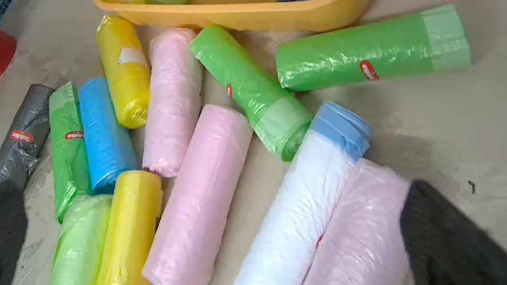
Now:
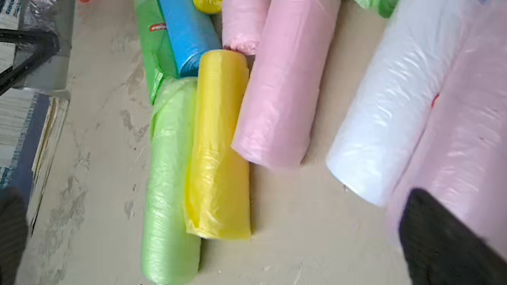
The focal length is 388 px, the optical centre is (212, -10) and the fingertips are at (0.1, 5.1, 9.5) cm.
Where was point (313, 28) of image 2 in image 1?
[228, 164]
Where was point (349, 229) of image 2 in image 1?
out of view
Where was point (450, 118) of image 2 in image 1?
[329, 260]
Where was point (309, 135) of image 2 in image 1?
[214, 265]
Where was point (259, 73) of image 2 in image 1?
[177, 202]
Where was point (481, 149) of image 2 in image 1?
out of view
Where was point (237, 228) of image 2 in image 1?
out of view
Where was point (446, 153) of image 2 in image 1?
out of view
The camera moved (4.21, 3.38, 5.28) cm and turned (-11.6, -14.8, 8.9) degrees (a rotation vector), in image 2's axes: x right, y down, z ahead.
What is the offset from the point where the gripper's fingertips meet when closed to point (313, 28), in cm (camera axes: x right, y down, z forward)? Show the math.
In image 1: (228, 164)
Lens distortion: small, but non-square pixels can throw off triangulation
Estimated depth ≈ 27.9 cm
Right of the camera = (x - centre x) × depth / focal length = (313 - 212) × 27.9 / 388 = 7.3 cm
Down from the camera = (y - centre y) × depth / focal length = (28 - (-10)) × 27.9 / 388 = 2.7 cm
Offset = (right, down, depth) - fingertips = (7.3, 2.7, 27.9) - (0.1, 5.1, 9.5) = (7.2, -2.4, 18.4) cm
Would closing now pinch that exact spot? no
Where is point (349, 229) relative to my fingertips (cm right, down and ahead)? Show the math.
In image 1: out of view, so can't triangulate
Estimated depth ≈ 24.7 cm
Right of the camera ≈ 8.8 cm
Down from the camera ≈ 14.3 cm
Offset = (right, down, depth) - fingertips = (8.8, 14.3, 24.7) - (0.1, 5.1, 9.5) = (8.7, 9.2, 15.2) cm
Would closing now pinch that exact spot? no
